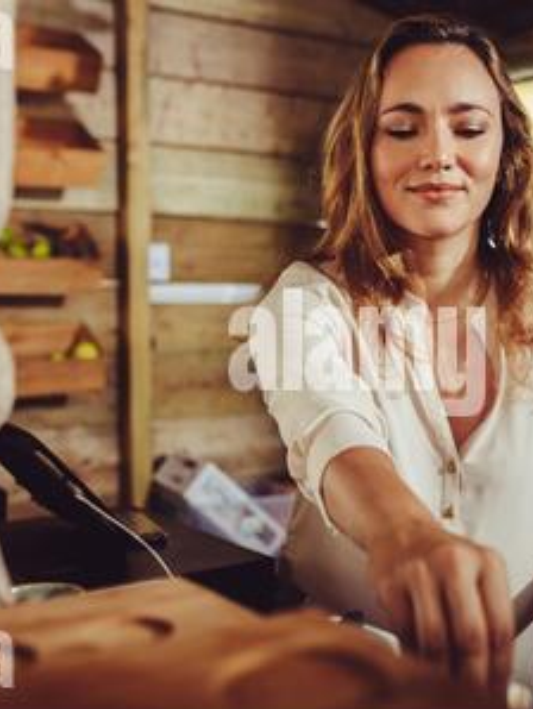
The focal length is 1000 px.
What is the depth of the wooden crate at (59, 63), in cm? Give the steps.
Opposite edges: (15, 58), (102, 58)
Real size ≈ 25.0 cm
Size in the image = 102 - 15 = 87 px
Depth = focal length * real size / size in the image = 1000 * 25.0 / 87 = 287.4 cm
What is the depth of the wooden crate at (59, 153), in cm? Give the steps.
Opposite edges: (15, 153), (105, 153)
Real size ≈ 26.3 cm
Size in the image = 105 - 15 = 90 px
Depth = focal length * real size / size in the image = 1000 * 26.3 / 90 = 292.2 cm
